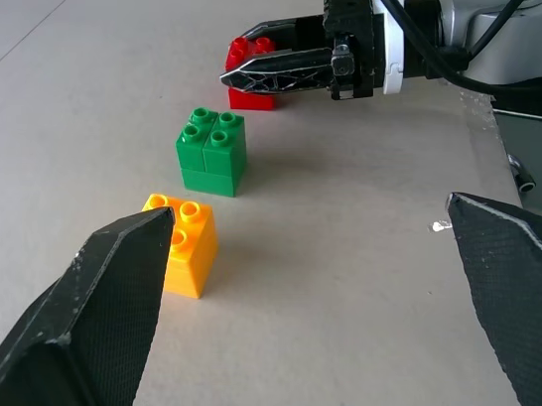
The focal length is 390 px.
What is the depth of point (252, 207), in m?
0.224
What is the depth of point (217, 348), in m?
0.172
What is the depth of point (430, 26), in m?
0.225
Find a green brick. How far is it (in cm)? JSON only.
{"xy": [193, 137], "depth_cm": 20.9}
